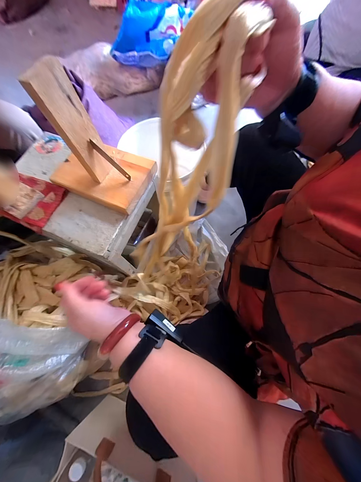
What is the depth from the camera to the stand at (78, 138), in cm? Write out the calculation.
Opposite edges: (18, 79), (134, 203)
Physical size across the line of sight ≈ 30.7 cm
Apparent size = √((134 − 18)² + (203 − 79)²) = 170 px
Focal length ≈ 180 px
Depth = focal length × physical size ÷ apparent size = 180 × 30.7 ÷ 170 = 32.5 cm
